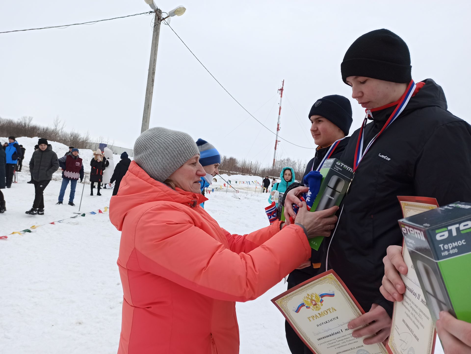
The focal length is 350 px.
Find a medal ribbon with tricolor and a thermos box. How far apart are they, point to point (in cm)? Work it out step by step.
Medal ribbon with tricolor: pixel (386, 125), depth ≈ 103.2 cm
Thermos box: pixel (330, 189), depth ≈ 104.8 cm
Offset across the image ≈ 25.0 cm
Depth offset = 104.8 − 103.2 = 1.6 cm
Total distance = √(offset across the image² + depth offset²) = √(25.0² + 1.6²) = 25.1 cm
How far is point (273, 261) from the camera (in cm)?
103.8
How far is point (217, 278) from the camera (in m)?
1.00
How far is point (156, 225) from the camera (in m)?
1.03
